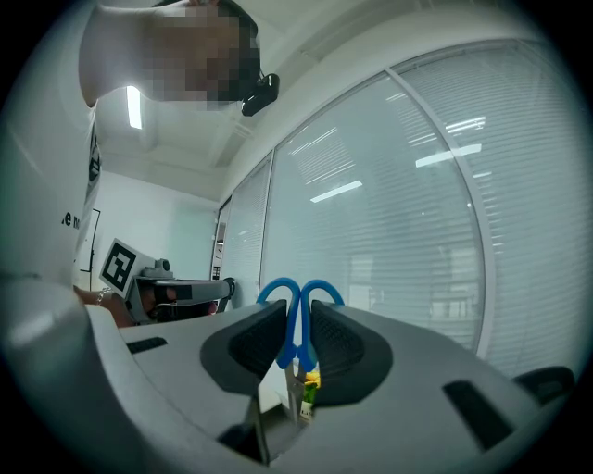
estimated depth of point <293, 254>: 74.0 centimetres
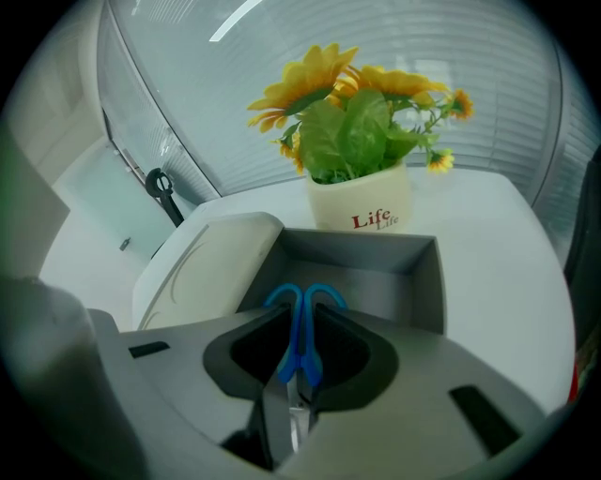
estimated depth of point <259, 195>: 38.8 centimetres
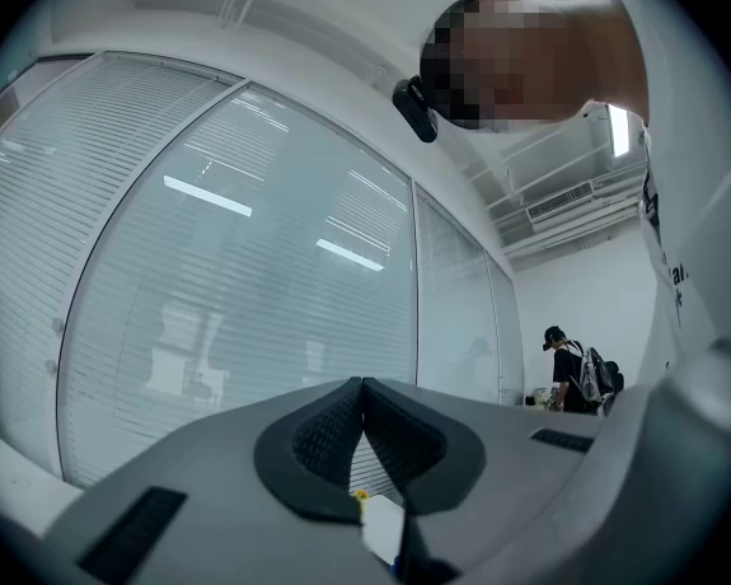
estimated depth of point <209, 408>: 31.5 centimetres
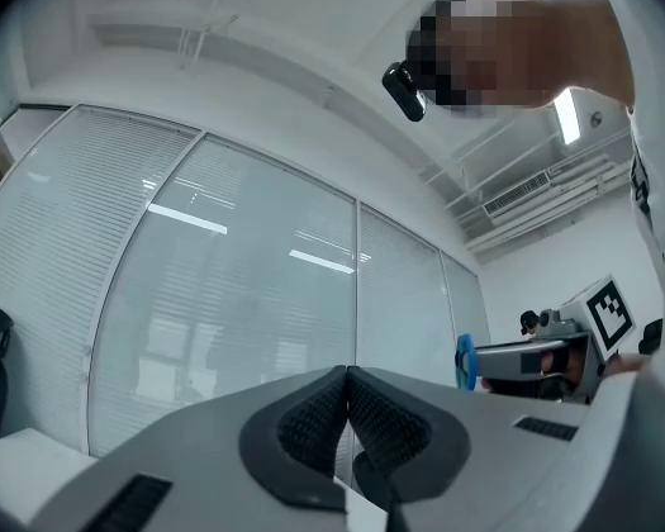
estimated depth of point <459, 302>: 161.8 centimetres
